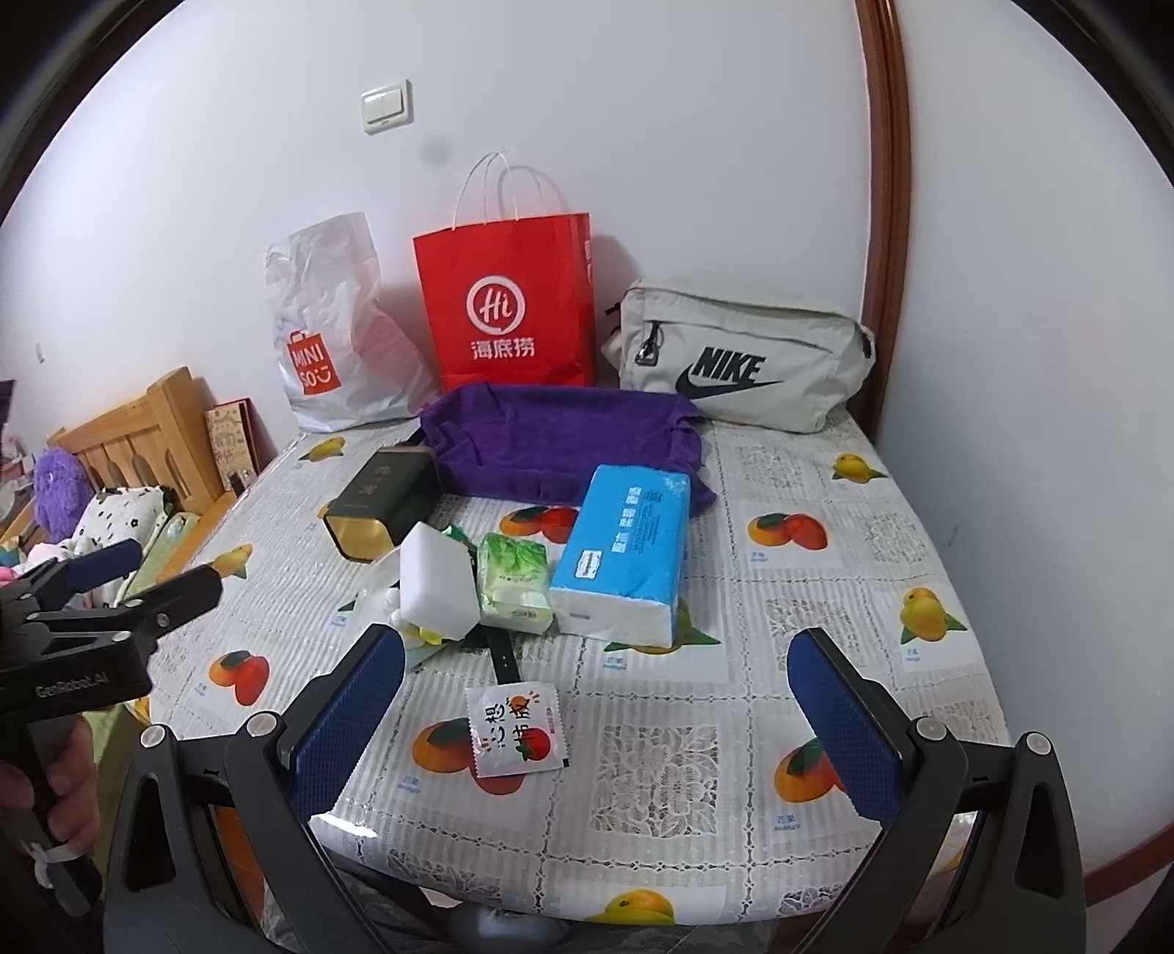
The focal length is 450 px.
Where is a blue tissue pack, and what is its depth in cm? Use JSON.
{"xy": [627, 553], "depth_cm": 32.9}
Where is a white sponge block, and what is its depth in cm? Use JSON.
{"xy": [437, 584], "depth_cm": 29.0}
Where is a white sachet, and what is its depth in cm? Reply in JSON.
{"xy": [513, 726], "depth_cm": 26.9}
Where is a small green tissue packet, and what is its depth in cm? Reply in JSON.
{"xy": [513, 580], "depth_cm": 33.2}
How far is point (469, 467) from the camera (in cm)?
47.3
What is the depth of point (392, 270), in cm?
65.1
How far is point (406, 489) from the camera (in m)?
0.41
